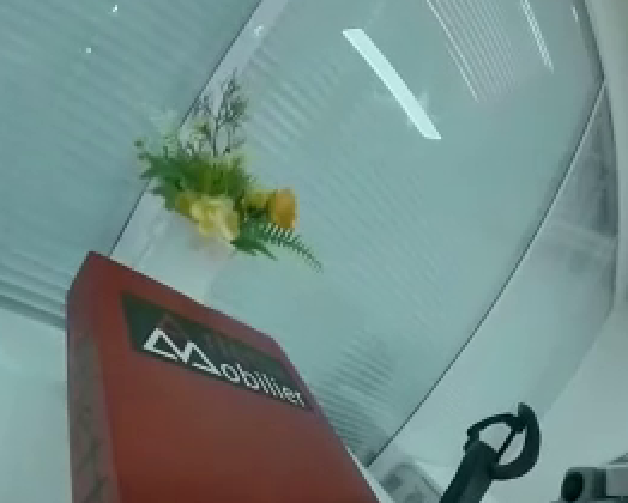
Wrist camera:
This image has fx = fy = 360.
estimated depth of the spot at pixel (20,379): 265 mm
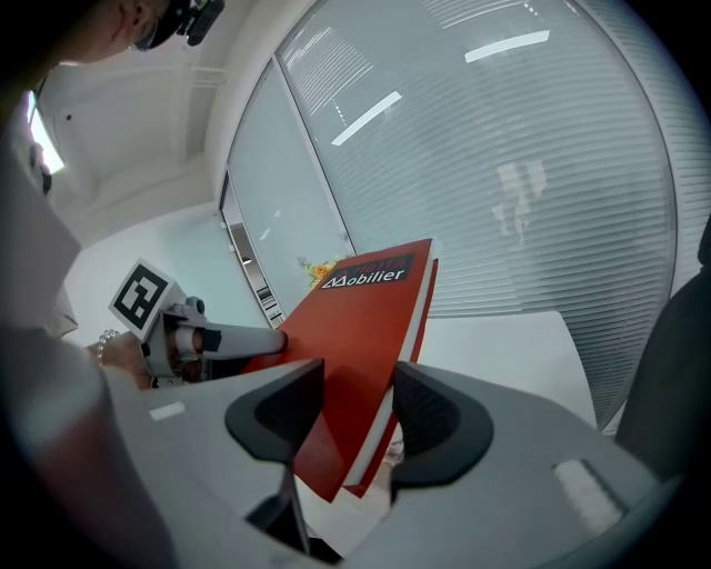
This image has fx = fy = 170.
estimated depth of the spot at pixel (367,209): 564 mm
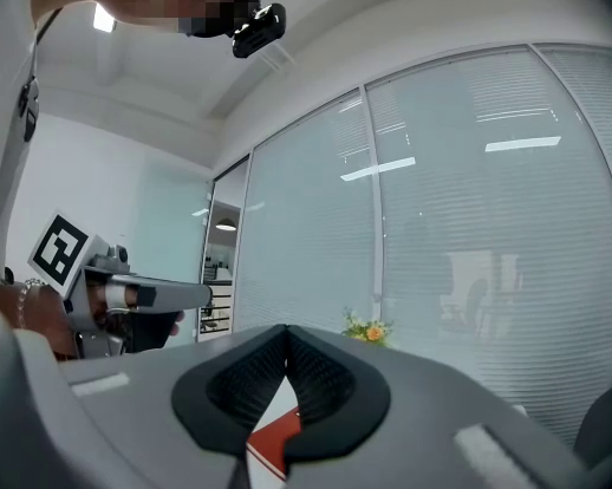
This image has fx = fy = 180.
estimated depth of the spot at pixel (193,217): 1933 mm
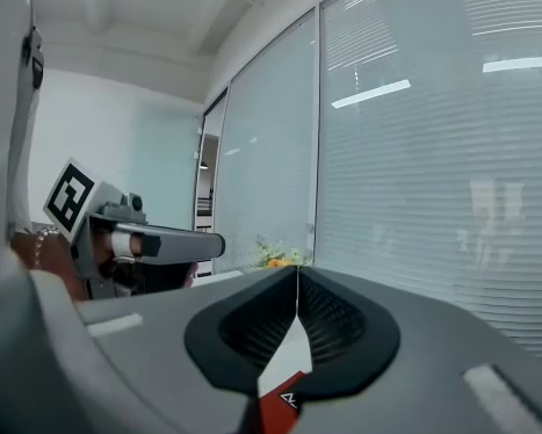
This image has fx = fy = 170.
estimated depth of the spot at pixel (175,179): 2156 mm
